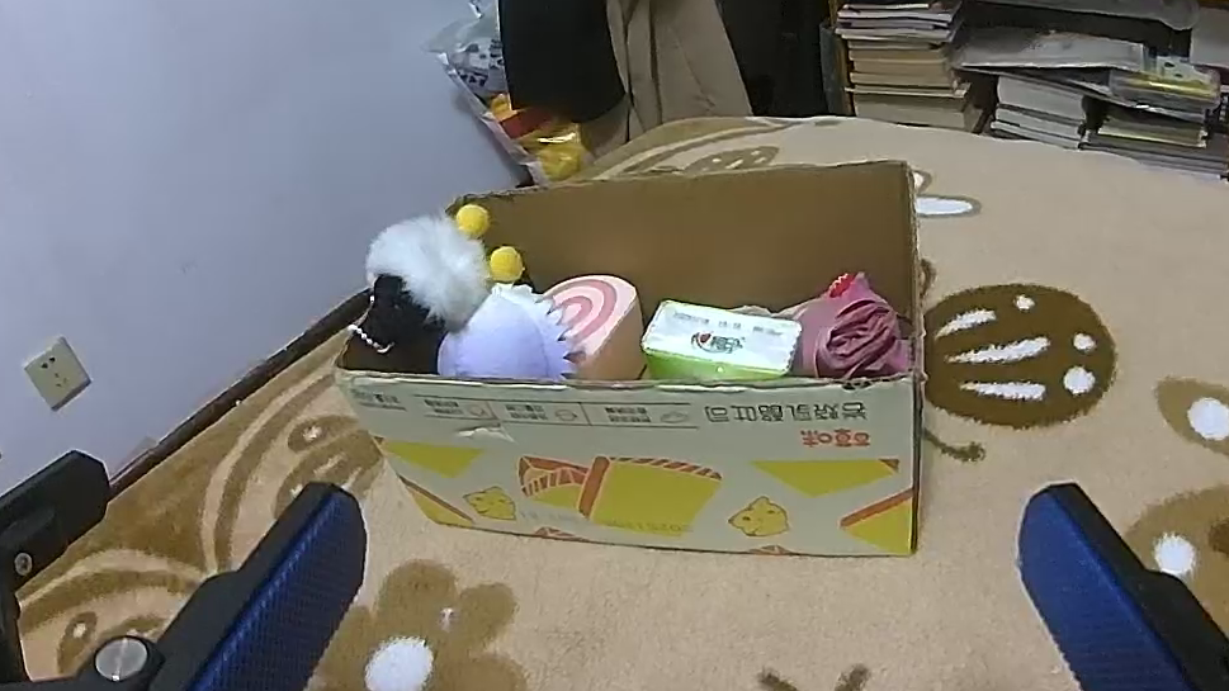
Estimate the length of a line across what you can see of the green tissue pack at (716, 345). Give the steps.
True span ≈ 5.3 cm
Endpoints: (643, 337), (796, 354)
Span in pixels = √((796 − 643)² + (354 − 337)²) = 154 px
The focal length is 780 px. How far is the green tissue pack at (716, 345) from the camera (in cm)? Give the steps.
Distance from the camera = focal length × true span / span in pixels = 780 × 5.3 / 154 = 26.8 cm
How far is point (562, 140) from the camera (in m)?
1.331
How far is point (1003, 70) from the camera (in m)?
1.140
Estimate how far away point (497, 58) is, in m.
1.262
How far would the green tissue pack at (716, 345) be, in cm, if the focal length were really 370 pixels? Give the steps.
Distance from the camera = focal length × true span / span in pixels = 370 × 5.3 / 154 = 12.7 cm
